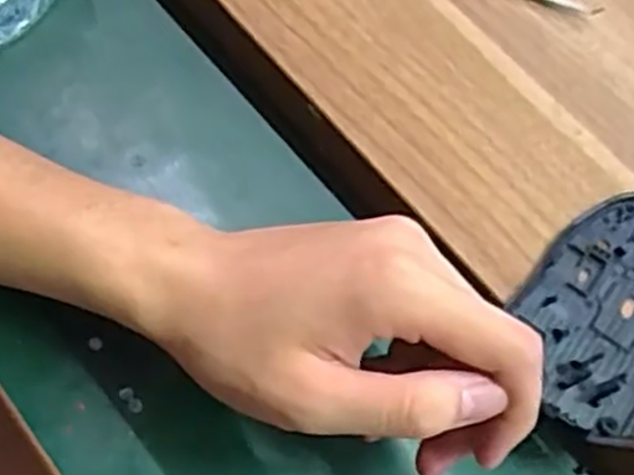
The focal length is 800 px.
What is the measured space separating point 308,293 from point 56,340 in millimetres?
127

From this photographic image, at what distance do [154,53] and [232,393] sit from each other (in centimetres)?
19.7

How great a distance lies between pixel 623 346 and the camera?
0.35 m

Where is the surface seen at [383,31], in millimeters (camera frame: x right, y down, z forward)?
(29, -95, 395)

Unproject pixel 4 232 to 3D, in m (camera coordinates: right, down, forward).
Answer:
(-0.114, -0.002, 0.279)

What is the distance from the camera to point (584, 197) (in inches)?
14.90

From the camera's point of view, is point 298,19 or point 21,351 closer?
point 21,351

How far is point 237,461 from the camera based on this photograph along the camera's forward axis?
0.32 metres

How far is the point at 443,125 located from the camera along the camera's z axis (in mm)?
378

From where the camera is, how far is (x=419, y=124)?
1.230 ft

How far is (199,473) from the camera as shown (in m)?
0.32

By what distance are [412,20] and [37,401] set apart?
0.805 ft

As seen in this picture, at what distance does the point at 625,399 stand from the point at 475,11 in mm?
192

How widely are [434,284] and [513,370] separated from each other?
0.04 m

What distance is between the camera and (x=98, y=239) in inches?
10.94

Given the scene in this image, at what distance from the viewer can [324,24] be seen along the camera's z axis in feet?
1.28

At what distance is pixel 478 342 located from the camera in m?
0.26

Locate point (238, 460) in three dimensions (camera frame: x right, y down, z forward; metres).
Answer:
(-0.032, 0.090, 0.320)

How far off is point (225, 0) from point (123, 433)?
206 millimetres
